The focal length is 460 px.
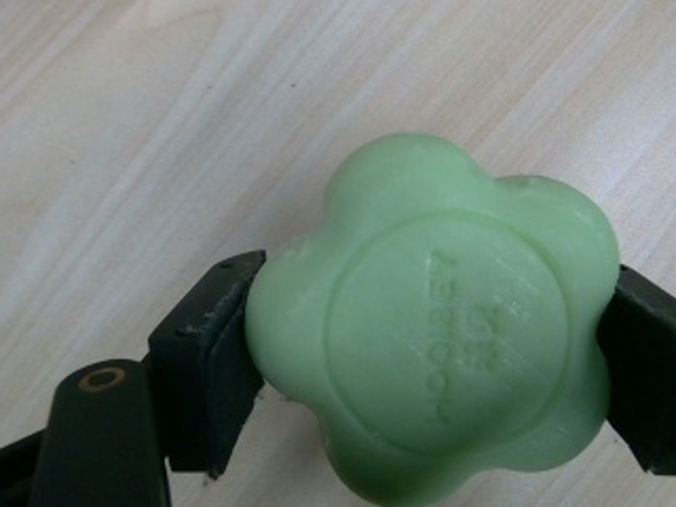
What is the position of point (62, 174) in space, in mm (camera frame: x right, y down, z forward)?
(-83, -24, 145)

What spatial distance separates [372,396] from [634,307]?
0.152 ft

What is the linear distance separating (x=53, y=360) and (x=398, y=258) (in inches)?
4.99

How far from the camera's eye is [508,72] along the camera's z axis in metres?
0.139

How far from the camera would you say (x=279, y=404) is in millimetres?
143

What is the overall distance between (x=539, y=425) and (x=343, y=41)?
0.394 ft

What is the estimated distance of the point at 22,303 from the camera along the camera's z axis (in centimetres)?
14.7

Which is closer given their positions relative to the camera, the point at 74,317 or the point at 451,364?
the point at 451,364

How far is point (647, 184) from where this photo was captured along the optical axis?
0.450 feet

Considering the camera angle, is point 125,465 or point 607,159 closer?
point 125,465

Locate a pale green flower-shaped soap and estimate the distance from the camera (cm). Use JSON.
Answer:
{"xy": [434, 336], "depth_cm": 7.1}

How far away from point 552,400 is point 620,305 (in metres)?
0.021

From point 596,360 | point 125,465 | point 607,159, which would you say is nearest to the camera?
point 125,465

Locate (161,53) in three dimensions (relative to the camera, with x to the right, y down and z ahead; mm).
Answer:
(-53, -61, 144)

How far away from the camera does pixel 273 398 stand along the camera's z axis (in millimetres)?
143

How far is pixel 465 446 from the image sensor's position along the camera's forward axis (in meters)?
0.074

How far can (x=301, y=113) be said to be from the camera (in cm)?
14.2

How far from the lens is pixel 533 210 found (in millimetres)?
71
